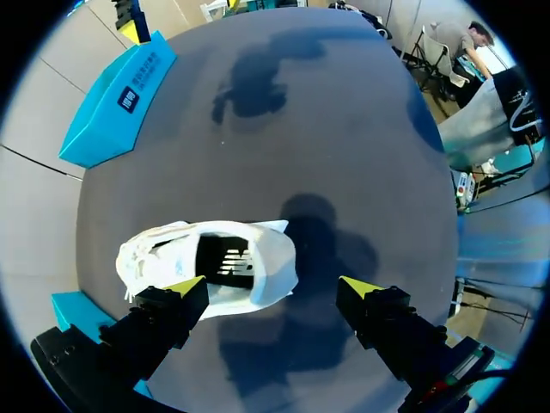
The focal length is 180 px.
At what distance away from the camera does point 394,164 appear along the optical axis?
0.222 meters

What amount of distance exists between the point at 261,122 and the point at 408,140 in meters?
0.247

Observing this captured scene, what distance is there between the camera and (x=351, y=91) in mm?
252

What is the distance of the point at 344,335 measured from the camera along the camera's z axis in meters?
0.195

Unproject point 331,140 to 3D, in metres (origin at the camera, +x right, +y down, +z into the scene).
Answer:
(0.084, -0.102, 0.242)

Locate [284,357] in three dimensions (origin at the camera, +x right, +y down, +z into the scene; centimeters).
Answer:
(1.7, 21.2, 20.0)

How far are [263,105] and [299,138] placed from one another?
9.3cm

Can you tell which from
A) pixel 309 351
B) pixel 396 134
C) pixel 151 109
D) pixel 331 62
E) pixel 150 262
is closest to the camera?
pixel 150 262

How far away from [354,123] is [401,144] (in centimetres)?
8.6

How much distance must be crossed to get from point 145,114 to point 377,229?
0.537 metres

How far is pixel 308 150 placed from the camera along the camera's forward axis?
0.244 metres

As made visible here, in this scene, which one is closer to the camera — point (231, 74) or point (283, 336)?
point (283, 336)

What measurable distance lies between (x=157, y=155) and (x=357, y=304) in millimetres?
372

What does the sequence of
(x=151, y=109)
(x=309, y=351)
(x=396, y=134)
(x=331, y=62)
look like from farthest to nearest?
1. (x=151, y=109)
2. (x=331, y=62)
3. (x=396, y=134)
4. (x=309, y=351)

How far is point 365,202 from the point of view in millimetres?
221

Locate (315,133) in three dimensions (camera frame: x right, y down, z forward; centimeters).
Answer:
(6.3, -11.4, 24.7)

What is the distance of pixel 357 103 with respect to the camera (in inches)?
9.70

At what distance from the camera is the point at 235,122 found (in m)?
0.270

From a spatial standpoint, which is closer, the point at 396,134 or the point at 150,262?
the point at 150,262

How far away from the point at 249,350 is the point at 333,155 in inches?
12.19

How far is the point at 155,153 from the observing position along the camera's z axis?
0.288 meters

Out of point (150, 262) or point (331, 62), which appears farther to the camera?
point (331, 62)

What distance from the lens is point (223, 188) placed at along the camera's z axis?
0.829 feet
